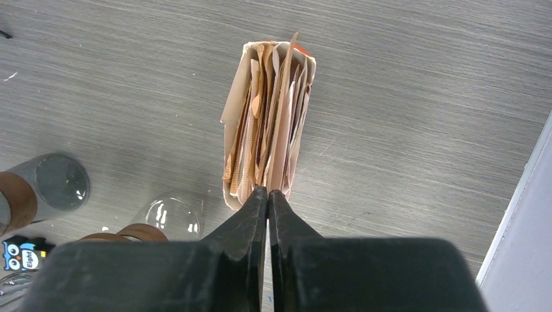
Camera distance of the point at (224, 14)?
33.9cm.
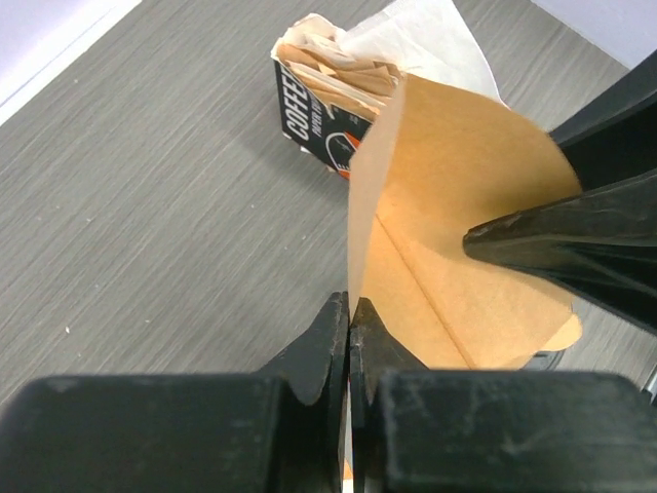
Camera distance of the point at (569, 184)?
12.8cm.
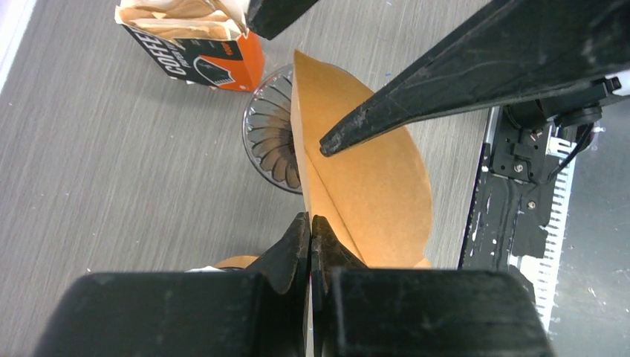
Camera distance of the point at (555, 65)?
4.9cm.
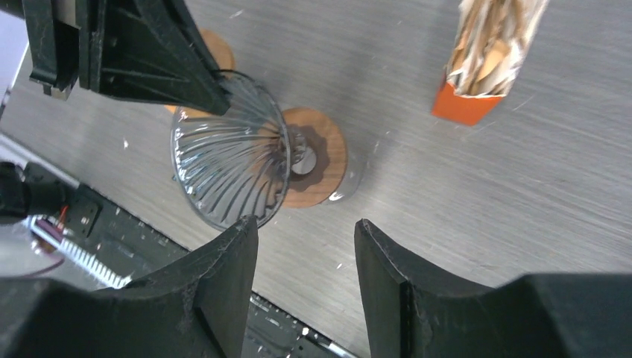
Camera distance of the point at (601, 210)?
36.9cm.
